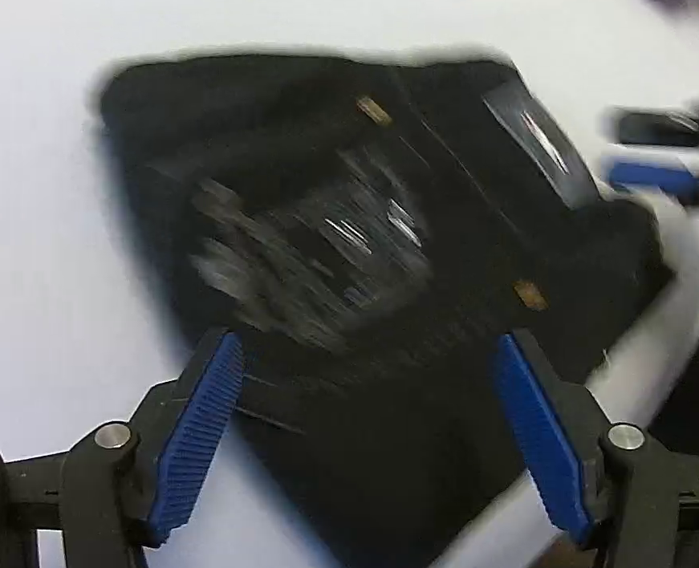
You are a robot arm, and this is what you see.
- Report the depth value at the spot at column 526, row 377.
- The depth is 96 mm.
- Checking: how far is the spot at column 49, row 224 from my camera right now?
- It's about 171 mm away.
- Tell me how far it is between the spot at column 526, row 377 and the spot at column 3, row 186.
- Approximately 206 mm.
